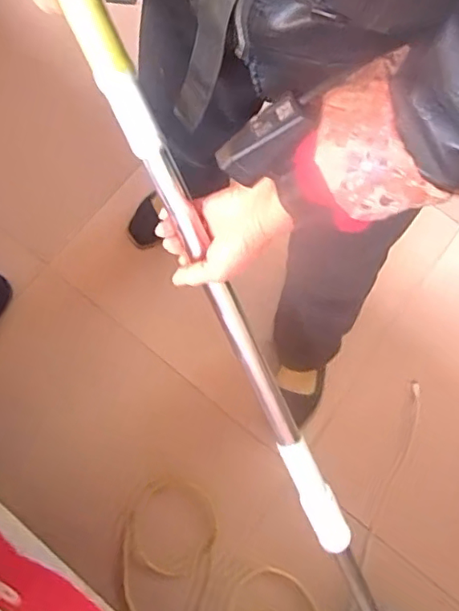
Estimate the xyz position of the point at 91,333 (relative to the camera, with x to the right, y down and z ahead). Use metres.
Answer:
(-0.252, 0.049, 0.998)

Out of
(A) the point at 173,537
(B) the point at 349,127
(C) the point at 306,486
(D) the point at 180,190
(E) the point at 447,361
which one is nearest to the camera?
(B) the point at 349,127

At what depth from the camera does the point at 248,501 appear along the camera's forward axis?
979 millimetres

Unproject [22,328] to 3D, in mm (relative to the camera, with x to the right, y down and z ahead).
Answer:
(-372, 41, 979)

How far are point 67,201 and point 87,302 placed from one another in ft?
0.65

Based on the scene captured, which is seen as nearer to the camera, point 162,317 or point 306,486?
point 306,486

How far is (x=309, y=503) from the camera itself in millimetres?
616

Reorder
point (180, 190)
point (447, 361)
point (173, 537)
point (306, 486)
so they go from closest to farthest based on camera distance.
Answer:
1. point (180, 190)
2. point (306, 486)
3. point (173, 537)
4. point (447, 361)

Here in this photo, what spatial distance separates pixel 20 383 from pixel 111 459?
203 mm

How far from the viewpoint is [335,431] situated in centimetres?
100.9

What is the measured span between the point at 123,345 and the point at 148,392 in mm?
96

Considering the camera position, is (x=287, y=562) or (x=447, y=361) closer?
(x=287, y=562)

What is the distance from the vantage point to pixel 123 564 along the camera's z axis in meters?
0.92

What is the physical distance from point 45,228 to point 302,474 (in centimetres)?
66.7

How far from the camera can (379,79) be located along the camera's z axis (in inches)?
12.76

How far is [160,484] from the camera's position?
0.97 meters

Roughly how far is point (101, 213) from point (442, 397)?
835 millimetres

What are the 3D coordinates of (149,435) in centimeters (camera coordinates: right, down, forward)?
(-14.2, 22.5, 99.0)

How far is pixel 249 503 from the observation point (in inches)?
38.53

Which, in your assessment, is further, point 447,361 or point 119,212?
point 447,361

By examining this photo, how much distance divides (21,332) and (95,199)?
0.919 ft

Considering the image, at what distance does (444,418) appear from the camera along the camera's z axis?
1.27 m

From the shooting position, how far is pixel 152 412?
1000 mm
